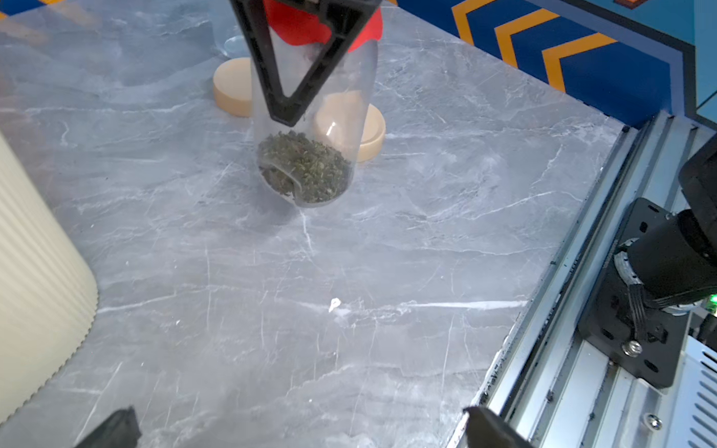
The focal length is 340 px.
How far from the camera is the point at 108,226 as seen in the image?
0.277 metres

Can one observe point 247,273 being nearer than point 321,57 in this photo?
No

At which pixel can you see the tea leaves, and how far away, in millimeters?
[304, 172], 239 millimeters

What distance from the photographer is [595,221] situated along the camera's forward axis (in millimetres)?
422

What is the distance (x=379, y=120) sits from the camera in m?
0.402

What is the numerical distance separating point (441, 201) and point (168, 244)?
0.275 m

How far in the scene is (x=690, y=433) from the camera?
30.2cm

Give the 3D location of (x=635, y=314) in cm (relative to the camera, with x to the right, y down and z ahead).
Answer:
(23.8, 7.5, 34.2)

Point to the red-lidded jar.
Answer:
[355,75]

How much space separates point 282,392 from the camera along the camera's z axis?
0.242 m

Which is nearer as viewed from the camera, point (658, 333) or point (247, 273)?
point (247, 273)

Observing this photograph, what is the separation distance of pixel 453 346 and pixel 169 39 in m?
0.495

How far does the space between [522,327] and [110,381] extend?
0.333m

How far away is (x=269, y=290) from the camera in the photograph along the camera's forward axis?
282 millimetres

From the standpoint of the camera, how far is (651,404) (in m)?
0.310

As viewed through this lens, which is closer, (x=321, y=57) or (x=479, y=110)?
(x=321, y=57)

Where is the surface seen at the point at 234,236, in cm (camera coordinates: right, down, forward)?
(-11.5, 1.1, 30.1)

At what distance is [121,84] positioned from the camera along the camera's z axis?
1.235 feet

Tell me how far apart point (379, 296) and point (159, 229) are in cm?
20.6
